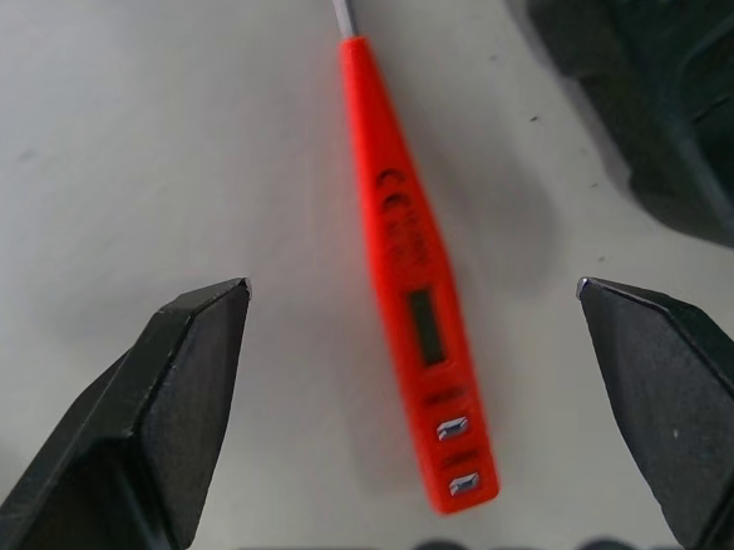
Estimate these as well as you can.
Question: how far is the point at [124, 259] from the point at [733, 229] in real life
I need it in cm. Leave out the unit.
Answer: 11.5

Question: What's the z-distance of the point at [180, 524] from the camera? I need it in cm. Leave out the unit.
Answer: 7.1

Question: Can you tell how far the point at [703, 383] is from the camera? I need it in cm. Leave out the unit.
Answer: 6.7

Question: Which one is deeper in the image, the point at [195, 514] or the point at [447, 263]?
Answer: point at [447, 263]

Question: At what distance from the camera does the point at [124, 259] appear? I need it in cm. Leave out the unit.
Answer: 9.7

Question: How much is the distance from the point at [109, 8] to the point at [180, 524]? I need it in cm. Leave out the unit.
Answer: 8.7

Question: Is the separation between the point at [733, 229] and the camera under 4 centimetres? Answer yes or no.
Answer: No

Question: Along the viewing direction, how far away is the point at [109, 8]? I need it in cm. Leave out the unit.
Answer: 8.8

